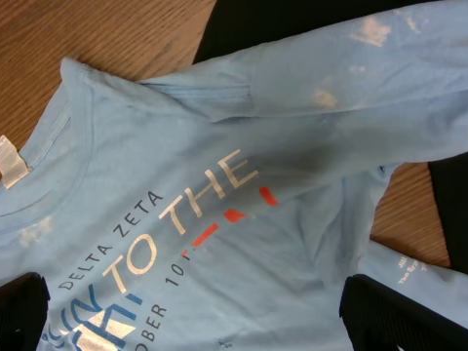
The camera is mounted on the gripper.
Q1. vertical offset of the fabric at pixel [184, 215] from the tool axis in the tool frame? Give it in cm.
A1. Down 8.2 cm

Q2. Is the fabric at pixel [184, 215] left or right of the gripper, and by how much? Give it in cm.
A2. Left 1.0 cm

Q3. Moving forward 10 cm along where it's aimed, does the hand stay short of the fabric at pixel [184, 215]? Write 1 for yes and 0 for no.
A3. 1

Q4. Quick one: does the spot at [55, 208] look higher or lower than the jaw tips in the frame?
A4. Higher

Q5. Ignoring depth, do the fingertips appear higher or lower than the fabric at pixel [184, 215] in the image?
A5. Lower

